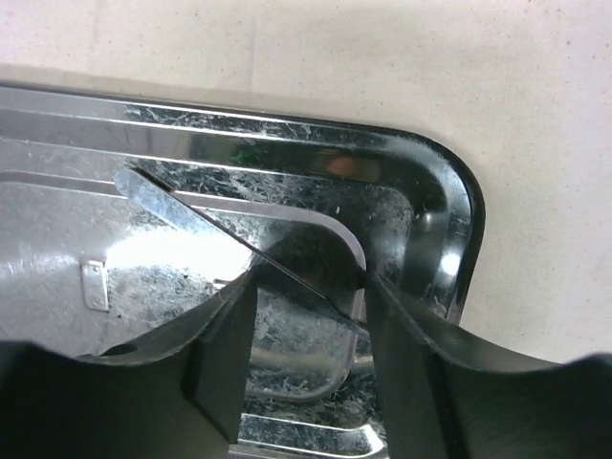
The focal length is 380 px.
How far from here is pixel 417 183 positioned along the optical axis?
0.132 meters

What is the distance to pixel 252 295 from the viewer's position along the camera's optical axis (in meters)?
0.135

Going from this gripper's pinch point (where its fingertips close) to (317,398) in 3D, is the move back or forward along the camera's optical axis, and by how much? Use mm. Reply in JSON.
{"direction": "forward", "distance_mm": 23}

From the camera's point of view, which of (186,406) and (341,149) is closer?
(186,406)

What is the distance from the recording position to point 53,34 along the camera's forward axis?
0.134 meters

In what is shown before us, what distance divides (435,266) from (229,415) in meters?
0.088

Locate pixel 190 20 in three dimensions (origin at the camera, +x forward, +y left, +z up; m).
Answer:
(0.126, 0.042, 0.073)

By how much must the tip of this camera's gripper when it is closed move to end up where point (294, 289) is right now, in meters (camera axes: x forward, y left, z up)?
(0.006, 0.007, -0.004)

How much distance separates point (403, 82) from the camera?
12.5 centimetres

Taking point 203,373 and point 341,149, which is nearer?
point 203,373

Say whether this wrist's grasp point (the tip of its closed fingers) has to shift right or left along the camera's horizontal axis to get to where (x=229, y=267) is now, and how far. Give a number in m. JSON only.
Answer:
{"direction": "left", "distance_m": 0.033}

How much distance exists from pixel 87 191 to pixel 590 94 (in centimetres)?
18.5

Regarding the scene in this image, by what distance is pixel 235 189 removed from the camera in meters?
0.144

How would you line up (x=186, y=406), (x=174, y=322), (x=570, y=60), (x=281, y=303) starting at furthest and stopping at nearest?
1. (x=281, y=303)
2. (x=570, y=60)
3. (x=174, y=322)
4. (x=186, y=406)

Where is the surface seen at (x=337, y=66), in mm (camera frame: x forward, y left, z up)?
(126, -8, 57)

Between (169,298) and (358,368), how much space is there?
0.088m

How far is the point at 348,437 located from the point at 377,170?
12.7 cm

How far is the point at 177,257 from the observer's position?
6.18 inches

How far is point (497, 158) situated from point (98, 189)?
15.2cm

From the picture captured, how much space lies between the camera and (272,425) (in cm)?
18.2

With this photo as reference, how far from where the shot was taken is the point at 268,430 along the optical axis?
183 millimetres

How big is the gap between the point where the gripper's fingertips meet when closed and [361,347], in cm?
3.9

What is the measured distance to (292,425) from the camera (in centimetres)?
18.0

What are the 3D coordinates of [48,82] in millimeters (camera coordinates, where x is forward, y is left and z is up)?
(139, 99, 57)

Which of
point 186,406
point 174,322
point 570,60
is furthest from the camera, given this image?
point 570,60

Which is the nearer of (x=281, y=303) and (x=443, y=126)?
(x=443, y=126)

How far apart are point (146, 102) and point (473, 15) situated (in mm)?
113
